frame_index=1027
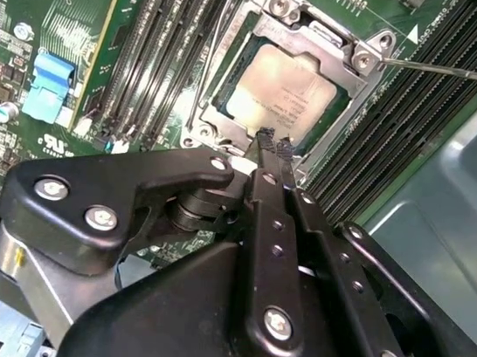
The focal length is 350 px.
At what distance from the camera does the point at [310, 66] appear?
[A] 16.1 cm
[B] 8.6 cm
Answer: A
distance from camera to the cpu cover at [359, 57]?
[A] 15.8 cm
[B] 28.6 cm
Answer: A
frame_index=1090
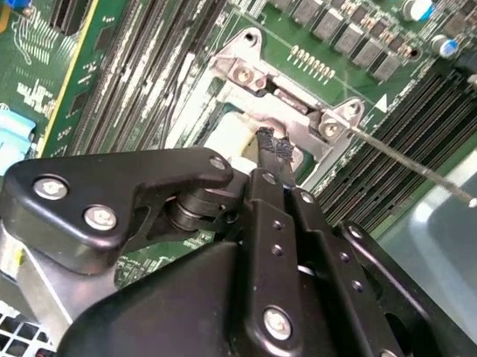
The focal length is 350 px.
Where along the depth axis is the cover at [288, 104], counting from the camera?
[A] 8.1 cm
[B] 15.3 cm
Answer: B
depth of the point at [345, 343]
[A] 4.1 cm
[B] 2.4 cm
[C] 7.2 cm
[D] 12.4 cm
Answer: C
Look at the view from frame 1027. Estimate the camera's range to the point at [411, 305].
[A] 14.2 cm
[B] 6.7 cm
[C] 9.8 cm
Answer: C
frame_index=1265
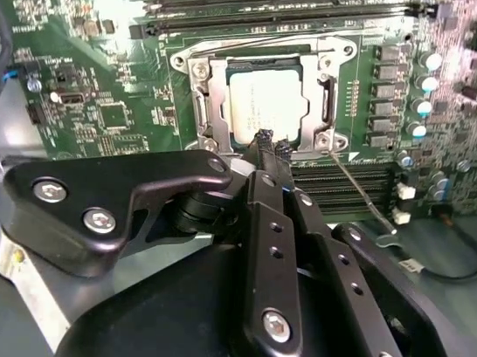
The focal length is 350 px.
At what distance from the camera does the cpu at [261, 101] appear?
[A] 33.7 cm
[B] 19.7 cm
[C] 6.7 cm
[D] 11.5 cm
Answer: B
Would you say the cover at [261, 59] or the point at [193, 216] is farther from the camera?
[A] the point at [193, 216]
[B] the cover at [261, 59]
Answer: B
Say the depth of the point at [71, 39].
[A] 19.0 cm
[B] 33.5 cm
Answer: A
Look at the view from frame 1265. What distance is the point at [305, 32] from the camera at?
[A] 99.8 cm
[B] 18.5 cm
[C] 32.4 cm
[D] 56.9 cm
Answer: B
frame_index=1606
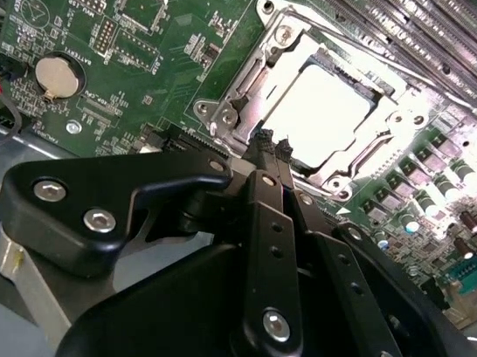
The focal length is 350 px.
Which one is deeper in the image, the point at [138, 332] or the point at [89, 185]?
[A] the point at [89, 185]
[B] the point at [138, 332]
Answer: A
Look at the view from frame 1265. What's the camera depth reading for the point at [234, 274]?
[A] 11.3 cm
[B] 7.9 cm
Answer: B
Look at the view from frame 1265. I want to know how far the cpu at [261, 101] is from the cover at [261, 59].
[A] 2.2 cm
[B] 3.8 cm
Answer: A
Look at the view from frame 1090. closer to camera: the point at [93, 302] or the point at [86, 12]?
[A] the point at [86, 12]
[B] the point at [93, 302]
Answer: B
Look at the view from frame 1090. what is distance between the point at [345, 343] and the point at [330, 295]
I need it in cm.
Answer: 1.3 cm
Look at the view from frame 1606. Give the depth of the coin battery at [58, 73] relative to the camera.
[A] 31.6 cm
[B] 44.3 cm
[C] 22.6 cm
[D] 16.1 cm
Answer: D
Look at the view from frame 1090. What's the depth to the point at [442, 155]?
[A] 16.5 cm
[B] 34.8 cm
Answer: A
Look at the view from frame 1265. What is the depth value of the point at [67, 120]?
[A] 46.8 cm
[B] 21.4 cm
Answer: B
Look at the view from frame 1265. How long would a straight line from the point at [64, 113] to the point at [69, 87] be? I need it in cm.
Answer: 1.8 cm
